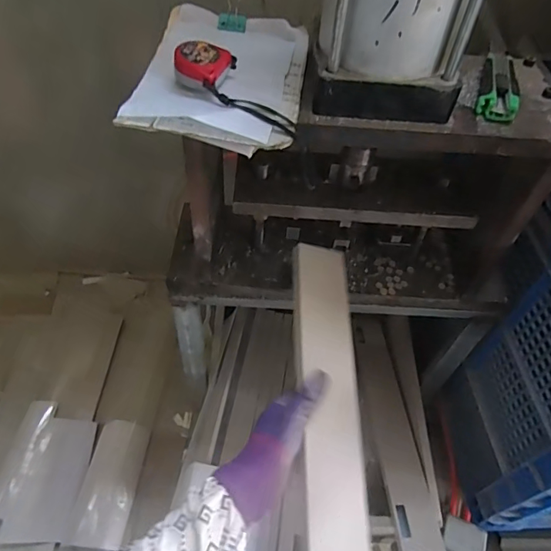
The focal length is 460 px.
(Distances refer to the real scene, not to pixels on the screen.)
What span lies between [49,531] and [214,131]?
2.693 feet

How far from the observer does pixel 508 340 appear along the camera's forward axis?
2.429ft

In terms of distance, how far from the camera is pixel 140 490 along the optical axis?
926 millimetres

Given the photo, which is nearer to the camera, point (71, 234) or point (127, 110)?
point (127, 110)

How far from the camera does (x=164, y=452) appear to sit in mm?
964

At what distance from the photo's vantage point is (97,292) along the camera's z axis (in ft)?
3.837

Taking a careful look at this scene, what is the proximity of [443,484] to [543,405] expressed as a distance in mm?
341

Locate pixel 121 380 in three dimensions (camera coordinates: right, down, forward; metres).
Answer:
(-0.351, 0.241, 1.034)

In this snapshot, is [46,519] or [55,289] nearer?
[46,519]

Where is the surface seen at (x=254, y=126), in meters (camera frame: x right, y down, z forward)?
(-0.019, -0.136, 0.418)

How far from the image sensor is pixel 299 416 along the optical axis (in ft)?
1.516

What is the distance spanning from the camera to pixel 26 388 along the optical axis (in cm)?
99.1

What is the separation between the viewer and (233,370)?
0.877m

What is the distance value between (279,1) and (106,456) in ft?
2.916

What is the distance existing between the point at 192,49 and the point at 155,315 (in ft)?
2.494

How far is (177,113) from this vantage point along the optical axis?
42.4 centimetres

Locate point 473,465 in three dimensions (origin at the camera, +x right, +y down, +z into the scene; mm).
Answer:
(364, 349, 840)

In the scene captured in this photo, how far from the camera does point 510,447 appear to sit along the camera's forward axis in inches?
28.97

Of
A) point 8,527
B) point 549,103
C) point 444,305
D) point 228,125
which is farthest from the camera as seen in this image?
point 8,527

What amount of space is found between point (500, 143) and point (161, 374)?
82.4 cm

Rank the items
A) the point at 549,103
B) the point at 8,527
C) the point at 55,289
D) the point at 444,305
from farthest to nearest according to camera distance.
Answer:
the point at 55,289 > the point at 8,527 > the point at 444,305 > the point at 549,103

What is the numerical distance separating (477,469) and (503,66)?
66.9 centimetres

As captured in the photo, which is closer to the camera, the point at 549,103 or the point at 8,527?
the point at 549,103
